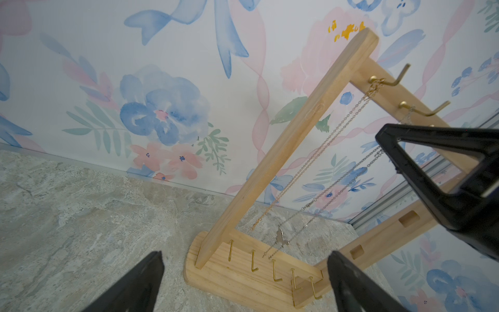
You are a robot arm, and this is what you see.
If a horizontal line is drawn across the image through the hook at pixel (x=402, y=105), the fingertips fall below it.
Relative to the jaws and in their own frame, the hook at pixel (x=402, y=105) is 146 mm to the right, 56 mm up and 103 mm forward.
